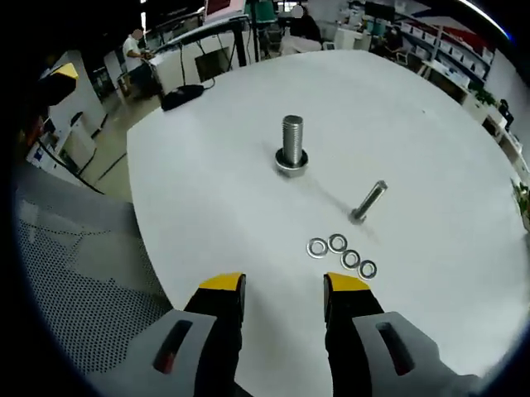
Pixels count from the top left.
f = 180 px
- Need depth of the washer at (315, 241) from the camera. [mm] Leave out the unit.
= 156
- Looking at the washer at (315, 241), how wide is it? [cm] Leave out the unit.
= 1.9
